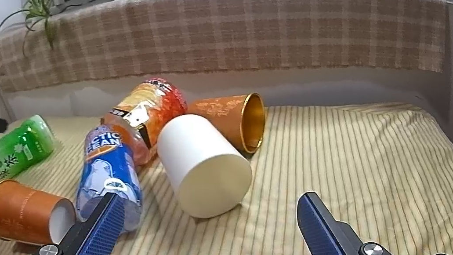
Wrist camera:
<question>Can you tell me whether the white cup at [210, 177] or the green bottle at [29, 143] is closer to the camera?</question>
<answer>the white cup</answer>
